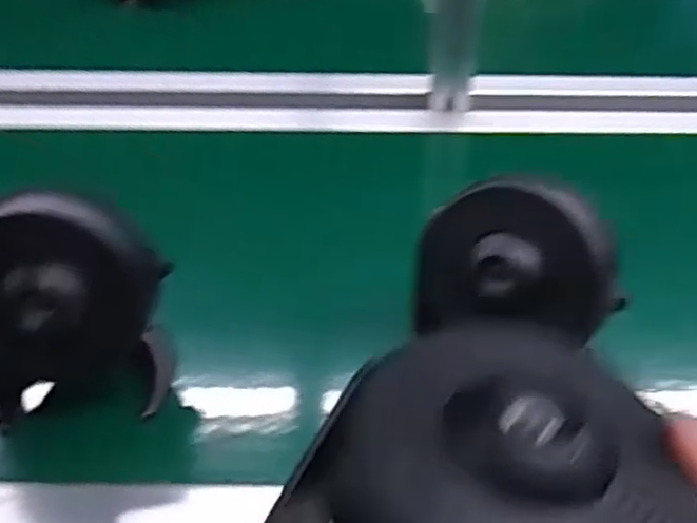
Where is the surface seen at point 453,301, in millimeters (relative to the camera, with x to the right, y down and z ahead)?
(62, 23, 424)

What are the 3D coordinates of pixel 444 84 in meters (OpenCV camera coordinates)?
(0.099, -0.182, 0.741)

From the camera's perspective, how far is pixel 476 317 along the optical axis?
0.417 metres

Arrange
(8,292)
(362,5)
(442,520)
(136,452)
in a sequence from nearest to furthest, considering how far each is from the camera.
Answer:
(442,520) < (8,292) < (136,452) < (362,5)

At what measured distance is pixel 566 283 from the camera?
393 mm

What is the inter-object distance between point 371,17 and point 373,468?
3.420 feet

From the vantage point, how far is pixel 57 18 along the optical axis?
3.737 feet

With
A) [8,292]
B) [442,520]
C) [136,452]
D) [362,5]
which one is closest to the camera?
[442,520]

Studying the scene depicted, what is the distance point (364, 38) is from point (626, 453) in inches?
40.86

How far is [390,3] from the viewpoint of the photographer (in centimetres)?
114.1

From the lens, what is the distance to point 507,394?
21.5cm

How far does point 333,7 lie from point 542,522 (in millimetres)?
1053

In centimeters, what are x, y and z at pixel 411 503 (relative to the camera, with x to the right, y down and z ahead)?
(1.7, 6.6, 19.5)

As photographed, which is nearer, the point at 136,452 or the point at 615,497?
the point at 615,497

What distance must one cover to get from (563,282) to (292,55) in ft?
2.799

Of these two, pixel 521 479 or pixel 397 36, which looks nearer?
pixel 521 479

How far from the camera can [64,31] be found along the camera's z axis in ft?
3.777

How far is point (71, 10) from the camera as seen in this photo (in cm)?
113.2

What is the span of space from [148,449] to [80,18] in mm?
853

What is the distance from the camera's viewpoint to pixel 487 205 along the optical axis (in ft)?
1.363

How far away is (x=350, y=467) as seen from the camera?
21.3 cm

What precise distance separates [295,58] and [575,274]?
0.858 metres

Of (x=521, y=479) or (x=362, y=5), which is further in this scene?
(x=362, y=5)
